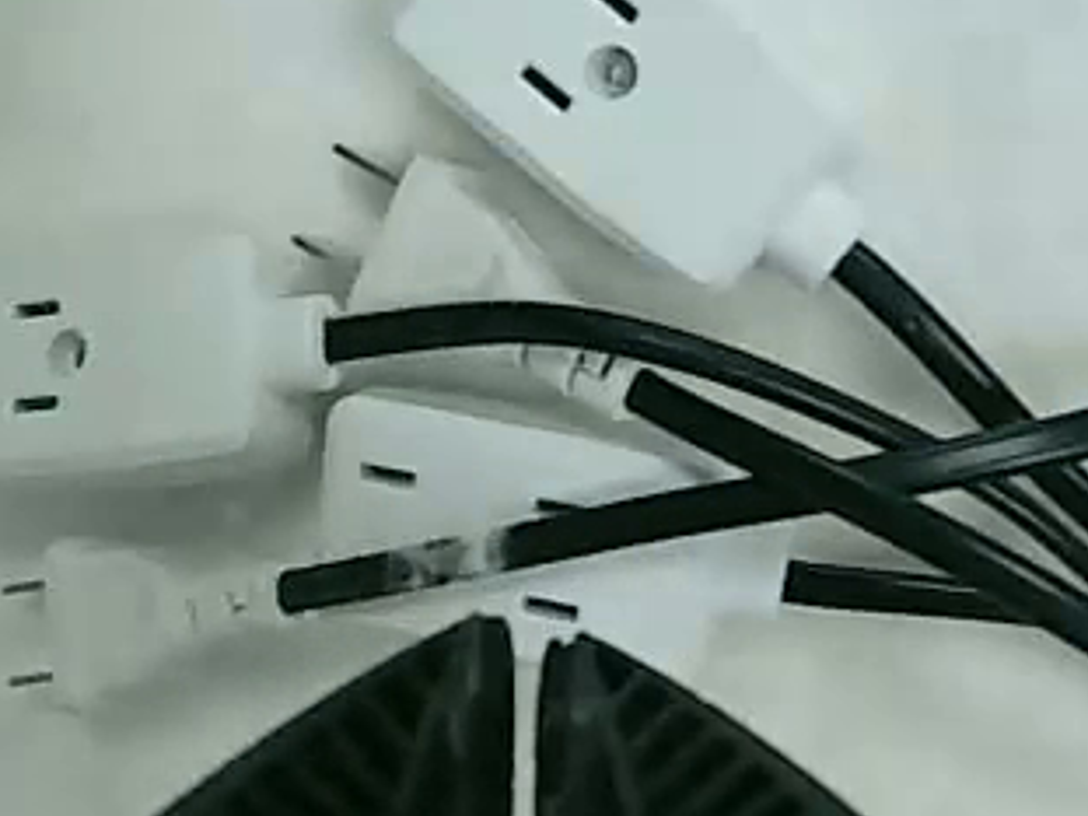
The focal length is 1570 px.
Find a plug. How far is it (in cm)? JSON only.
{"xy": [571, 43], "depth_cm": 16.8}
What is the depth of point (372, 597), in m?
0.19
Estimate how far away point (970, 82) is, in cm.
17.8
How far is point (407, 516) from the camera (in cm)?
18.5
